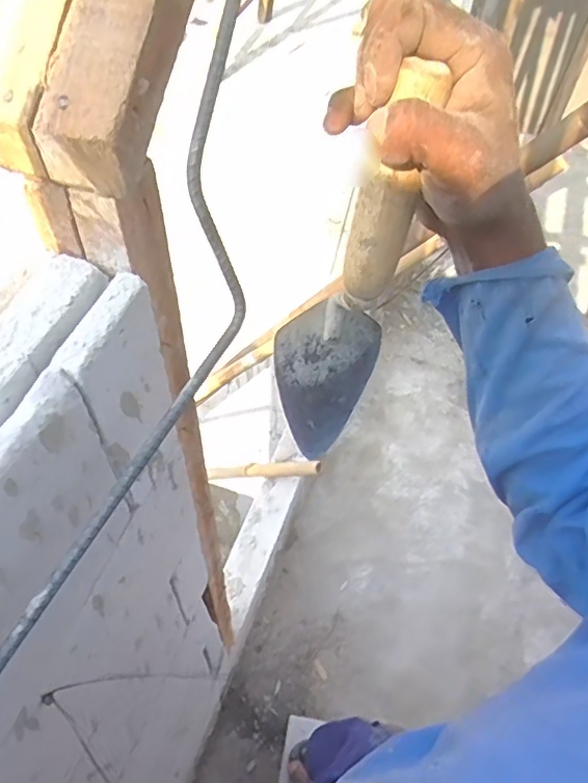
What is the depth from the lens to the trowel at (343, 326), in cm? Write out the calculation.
Opposite edges: (451, 77), (288, 427)
Physical size parallel to the image plane ≈ 22.9 cm
Size in the image = √((451 - 288)² + (427 - 77)²) = 386 px
Focal length ≈ 580 px
Distance = focal length × physical size / size in the image = 580 × 22.9 / 386 = 34.4 cm
